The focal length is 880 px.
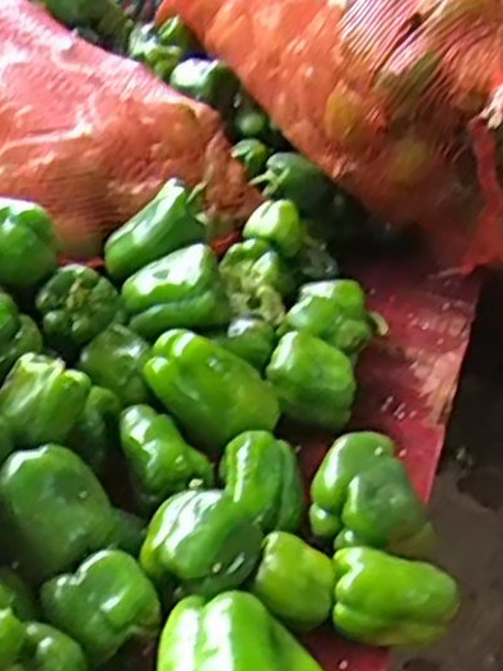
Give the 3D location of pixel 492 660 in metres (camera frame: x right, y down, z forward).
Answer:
(0.265, 0.359, 0.976)

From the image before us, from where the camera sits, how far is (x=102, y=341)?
2.557 ft

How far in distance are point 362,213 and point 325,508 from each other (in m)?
0.530

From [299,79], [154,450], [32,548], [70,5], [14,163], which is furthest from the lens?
[70,5]

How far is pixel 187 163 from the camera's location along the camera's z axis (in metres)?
0.994

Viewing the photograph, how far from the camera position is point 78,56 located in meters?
1.014

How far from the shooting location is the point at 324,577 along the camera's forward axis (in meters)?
0.638

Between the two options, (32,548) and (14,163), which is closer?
(32,548)

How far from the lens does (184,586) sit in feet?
2.011

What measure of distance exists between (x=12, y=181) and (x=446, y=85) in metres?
0.426

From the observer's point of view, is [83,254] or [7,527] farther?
[83,254]

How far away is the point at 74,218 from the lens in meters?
0.867

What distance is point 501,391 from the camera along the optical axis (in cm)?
134.9

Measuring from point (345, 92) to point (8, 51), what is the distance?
1.224 feet

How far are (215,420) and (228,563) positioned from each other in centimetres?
16.5

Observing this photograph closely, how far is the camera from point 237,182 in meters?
1.010

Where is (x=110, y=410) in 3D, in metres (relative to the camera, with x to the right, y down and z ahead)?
(-0.121, 0.064, 0.742)

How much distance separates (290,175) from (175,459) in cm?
47.2

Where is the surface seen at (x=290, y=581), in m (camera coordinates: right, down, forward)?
(0.028, 0.177, 0.628)

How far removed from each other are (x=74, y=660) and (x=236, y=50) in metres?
0.784

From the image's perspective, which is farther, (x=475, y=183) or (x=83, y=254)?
(x=475, y=183)

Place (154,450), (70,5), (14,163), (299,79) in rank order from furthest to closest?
1. (70,5)
2. (299,79)
3. (14,163)
4. (154,450)

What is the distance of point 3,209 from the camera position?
0.750 meters
